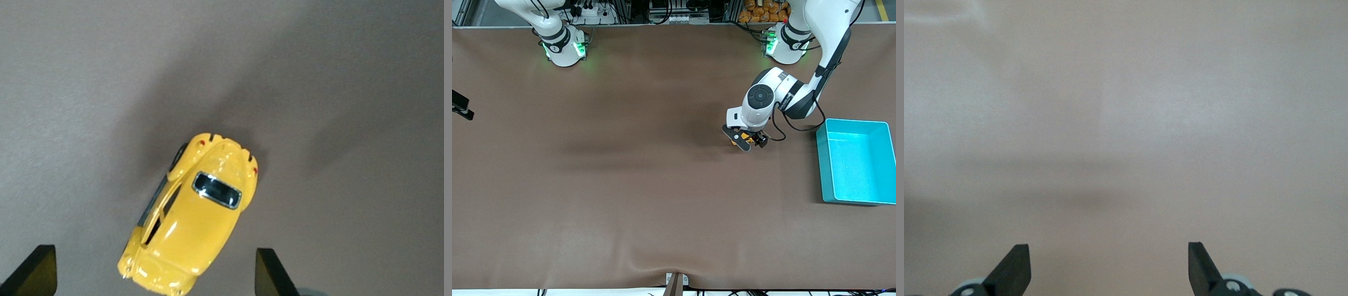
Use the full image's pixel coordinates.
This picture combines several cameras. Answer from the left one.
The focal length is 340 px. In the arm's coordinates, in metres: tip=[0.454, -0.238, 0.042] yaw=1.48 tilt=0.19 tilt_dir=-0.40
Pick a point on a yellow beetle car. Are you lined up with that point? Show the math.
Yellow beetle car: at (191, 219)
Where the gripper would land: (160, 245)
Gap right in the image ≈ 0.018 m
Gap up in the image ≈ 0.016 m
Image right, in the arm's axes = (cos(yaw), sin(yaw)) = (cos(1.48), sin(1.48)) = (0.091, 0.996)
Image up, in the arm's axes = (-sin(yaw), cos(yaw)) = (-0.996, 0.091)
Move = gap right × image right + gap up × image up = 0.018 × (0.091, 0.996) + 0.016 × (-0.996, 0.091) = (-0.014, 0.019) m
Target = tip + move = (0.454, -0.238) + (-0.014, 0.019) = (0.440, -0.219) m
Distance to move = √((-0.014)² + 0.019²) = 0.024 m
Lined up (within 0.02 m)? 0.024 ≥ 0.02, so no
